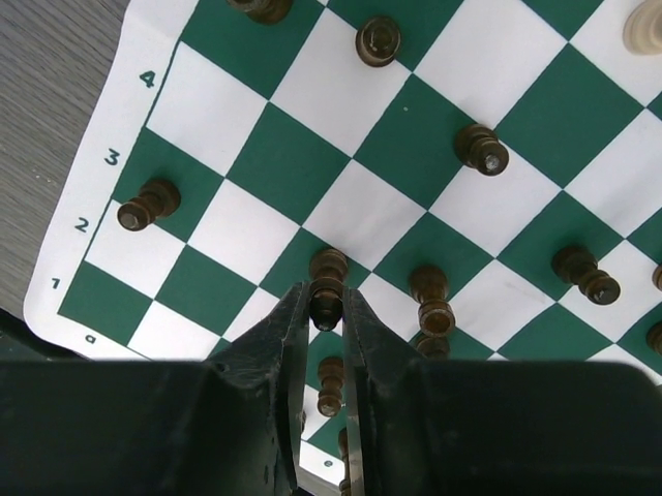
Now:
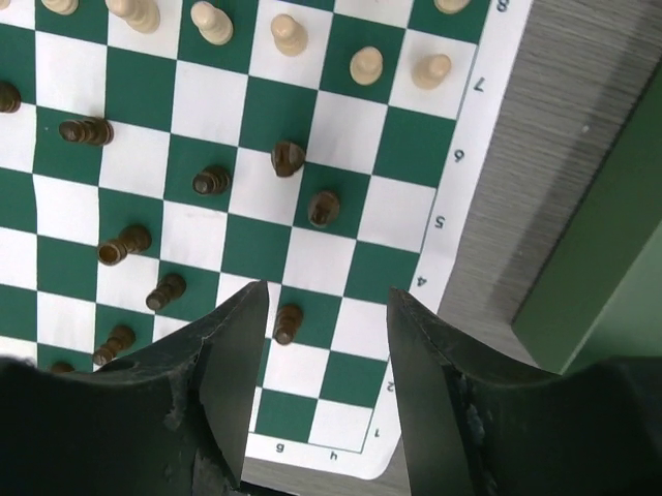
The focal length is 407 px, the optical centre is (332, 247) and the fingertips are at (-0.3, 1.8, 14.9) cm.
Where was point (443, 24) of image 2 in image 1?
out of view
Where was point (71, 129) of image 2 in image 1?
[497, 157]
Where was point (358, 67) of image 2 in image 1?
out of view
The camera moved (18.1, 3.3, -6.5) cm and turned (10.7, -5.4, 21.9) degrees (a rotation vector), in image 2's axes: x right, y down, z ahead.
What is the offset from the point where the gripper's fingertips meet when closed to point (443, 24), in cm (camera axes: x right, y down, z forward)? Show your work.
Same point in image 1: out of view, so can't triangulate
Estimated depth: about 19.8 cm
Right of the camera: about 5.5 cm
Down from the camera: about -11.0 cm
Offset = (right, down, depth) - fingertips = (5.5, -11.0, 19.8) - (-0.3, 1.8, 14.9) = (5.8, -12.8, 4.9) cm
Between the fingers? no
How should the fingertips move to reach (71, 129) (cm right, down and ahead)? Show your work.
Same point in image 1: (497, 157)
Lens distortion: small
With the camera's turn undone = (497, 157) rotated by (-10.7, 5.4, -21.9) degrees = (503, 169)
Disparity in x = 503 - 71 = 432 px
Pixels from centre = 503 - 332 = 171 px
Depth = (focal length * move right - pixels from centre * move ahead) / disparity = (407 * 18.1 - 171 * (-6.5)) / 432 = (7366.7 - (-1111.5)) / 432 = 8478.2 / 432 = 19.6 cm
Right of the camera: about -12.7 cm
Down from the camera: about -5.8 cm
Offset = (right, down, depth) - fingertips = (-12.7, -5.8, 19.6) - (-0.3, 1.8, 14.9) = (-12.4, -7.6, 4.7) cm
Between the fingers? no
